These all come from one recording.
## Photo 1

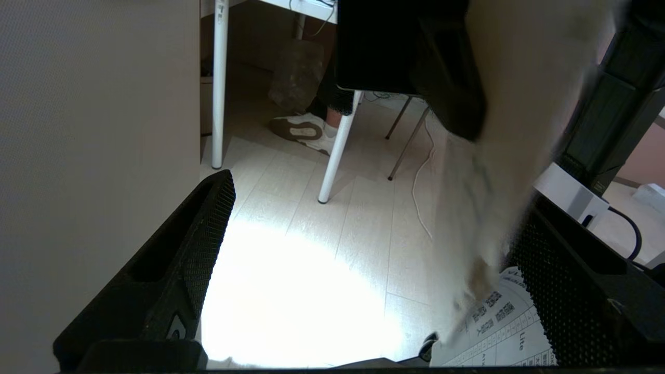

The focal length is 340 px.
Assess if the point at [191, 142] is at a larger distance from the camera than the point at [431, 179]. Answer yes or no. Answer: No
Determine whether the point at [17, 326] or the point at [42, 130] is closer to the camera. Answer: point at [42, 130]
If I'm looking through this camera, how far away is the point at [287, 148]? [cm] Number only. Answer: 161.3
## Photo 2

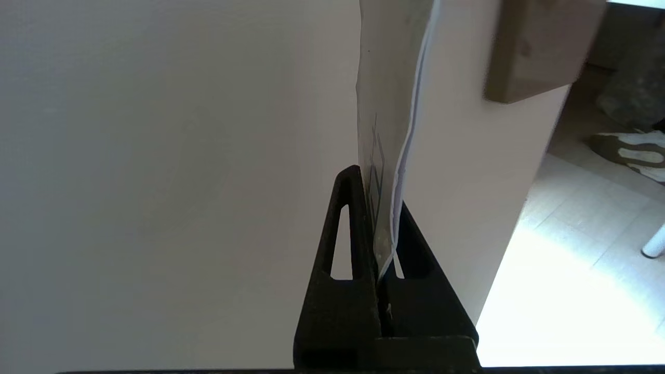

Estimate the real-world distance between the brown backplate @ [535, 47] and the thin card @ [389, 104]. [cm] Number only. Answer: 19.2
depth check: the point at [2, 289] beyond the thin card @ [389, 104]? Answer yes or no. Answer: Yes
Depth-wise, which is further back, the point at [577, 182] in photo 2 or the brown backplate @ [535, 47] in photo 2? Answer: point at [577, 182] in photo 2
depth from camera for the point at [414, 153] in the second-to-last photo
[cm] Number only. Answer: 189.8
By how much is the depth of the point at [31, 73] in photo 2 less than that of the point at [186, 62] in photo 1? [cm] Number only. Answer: 19.0
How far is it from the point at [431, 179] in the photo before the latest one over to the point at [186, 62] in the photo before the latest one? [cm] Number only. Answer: 157.2
